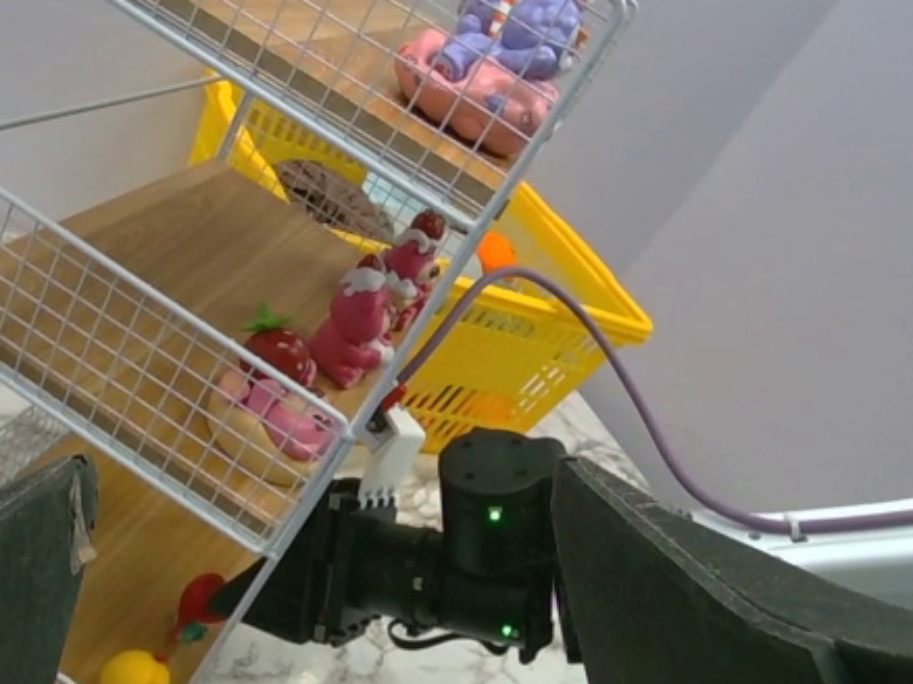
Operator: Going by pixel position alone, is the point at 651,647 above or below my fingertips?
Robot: The point at 651,647 appears below the fingertips in the frame.
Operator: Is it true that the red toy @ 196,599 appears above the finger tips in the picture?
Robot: No.
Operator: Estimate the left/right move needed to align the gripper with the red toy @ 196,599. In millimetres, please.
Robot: 99mm left.
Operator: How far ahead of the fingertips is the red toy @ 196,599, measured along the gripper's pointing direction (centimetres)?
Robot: Around 15.1cm to go.
